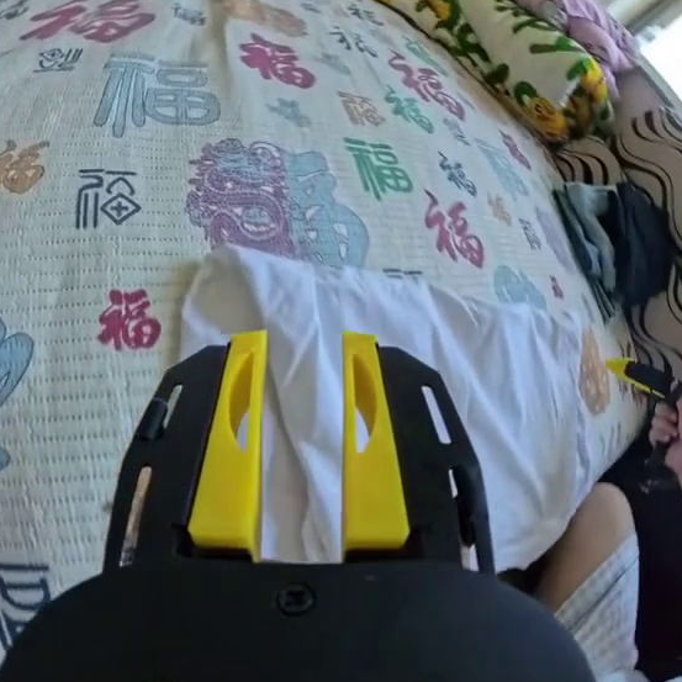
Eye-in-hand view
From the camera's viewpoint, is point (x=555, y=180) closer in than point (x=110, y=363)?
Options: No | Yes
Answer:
No
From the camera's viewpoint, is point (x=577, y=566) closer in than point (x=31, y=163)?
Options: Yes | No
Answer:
No
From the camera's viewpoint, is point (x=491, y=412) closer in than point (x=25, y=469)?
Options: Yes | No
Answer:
No
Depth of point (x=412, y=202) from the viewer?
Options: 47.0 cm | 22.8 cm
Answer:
47.0 cm
